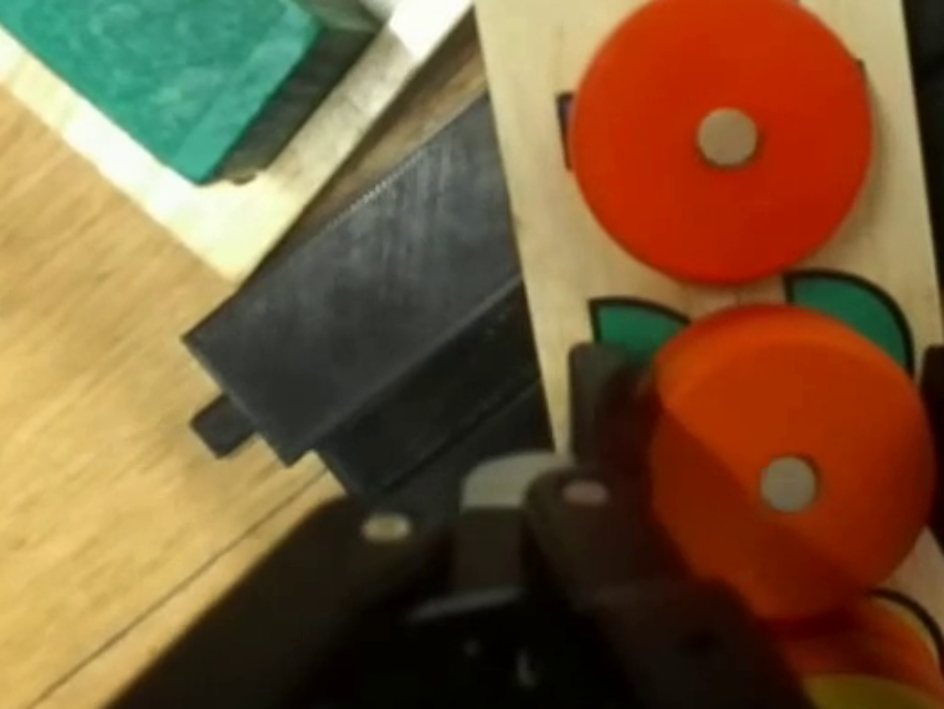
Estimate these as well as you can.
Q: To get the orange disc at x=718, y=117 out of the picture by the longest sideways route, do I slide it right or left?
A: Left.
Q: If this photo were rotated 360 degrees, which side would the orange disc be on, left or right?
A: Right.
